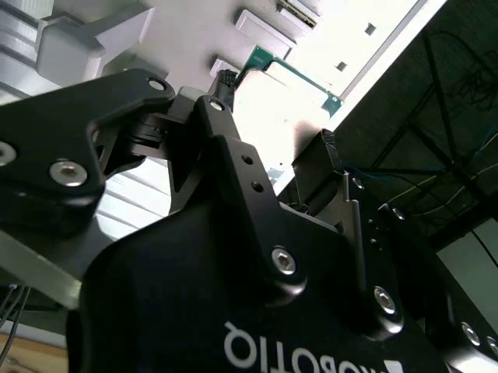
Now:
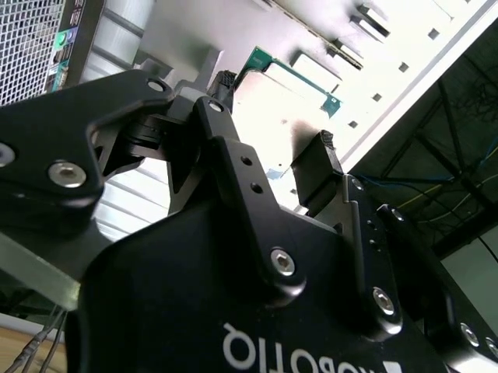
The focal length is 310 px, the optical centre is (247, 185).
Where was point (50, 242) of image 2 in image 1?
on the gripper
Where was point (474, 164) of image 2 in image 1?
[468, 155]
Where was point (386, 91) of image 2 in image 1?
[352, 57]
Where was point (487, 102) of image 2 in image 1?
[482, 89]
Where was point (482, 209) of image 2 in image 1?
[477, 202]
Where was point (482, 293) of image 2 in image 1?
[474, 288]
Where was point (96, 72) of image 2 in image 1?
[9, 34]
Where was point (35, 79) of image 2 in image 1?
out of view
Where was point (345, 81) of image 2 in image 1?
[303, 46]
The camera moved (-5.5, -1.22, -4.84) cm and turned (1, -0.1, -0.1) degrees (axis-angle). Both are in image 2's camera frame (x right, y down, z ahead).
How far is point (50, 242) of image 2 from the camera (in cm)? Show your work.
Same point in image 1: it moves with the camera, so can't triangulate
Depth by eye: about 6.1 cm
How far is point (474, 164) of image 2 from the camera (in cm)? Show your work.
Same point in image 1: (468, 155)
Lens distortion: small
Corrected for the turn = (468, 155) rotated by (-1, 0.1, 0.1) degrees = (469, 161)
Shift in x = 469 - 474 = -5 px, too small to triangulate
Depth by eye: about 134.6 cm
